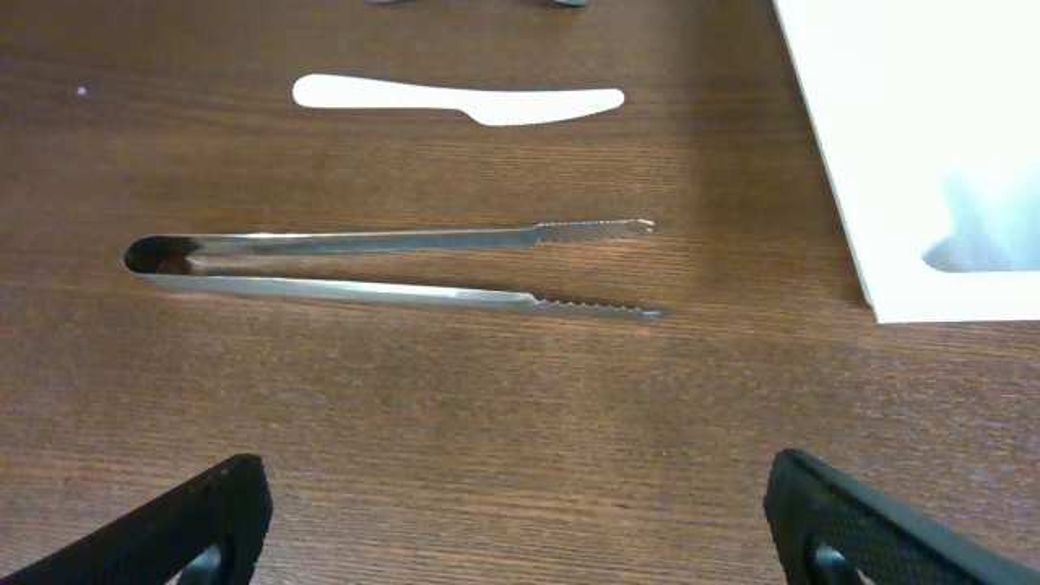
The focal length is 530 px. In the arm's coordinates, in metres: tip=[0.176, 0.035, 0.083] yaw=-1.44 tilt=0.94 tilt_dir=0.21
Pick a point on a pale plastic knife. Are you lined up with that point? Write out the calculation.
Pale plastic knife: pixel (499, 108)
Spot straight below the gripper: (545, 520)
Error right in the image ≈ -0.022 m
Error up in the image ≈ 0.193 m
Image right, in the arm's axes = (cos(yaw), sin(yaw)) = (cos(-1.44), sin(-1.44)) = (0.130, -0.991)
Image up, in the arm's axes = (-sin(yaw), cos(yaw)) = (0.991, 0.130)
Move = error right × image right + error up × image up = -0.022 × (0.130, -0.991) + 0.193 × (0.991, 0.130) = (0.188, 0.047) m
Target = tip + move = (0.176, 0.035) + (0.188, 0.047) = (0.364, 0.082) m
Length of the move = √(0.188² + 0.047²) = 0.194 m
Lined up (within 0.02 m)? 0.194 ≥ 0.02, so no
